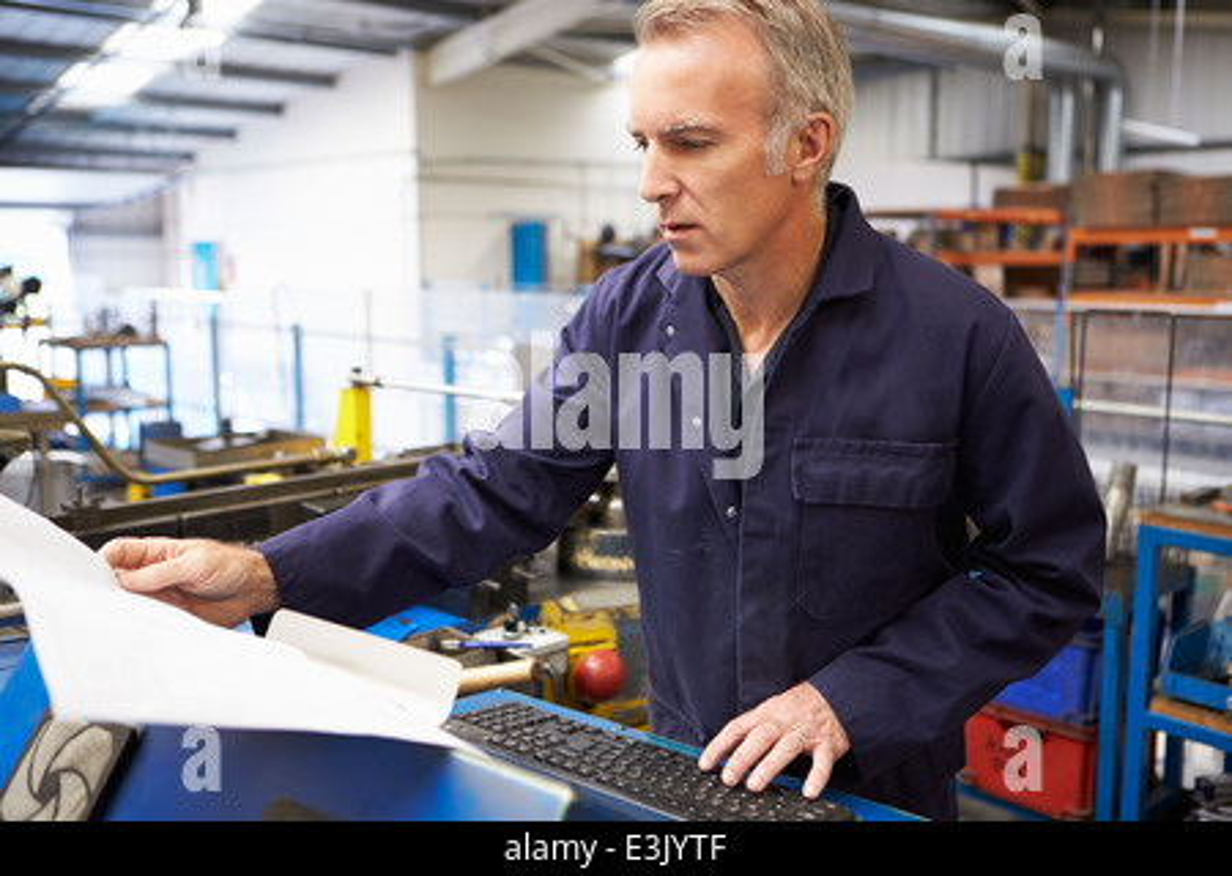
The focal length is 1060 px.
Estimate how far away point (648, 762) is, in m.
0.95
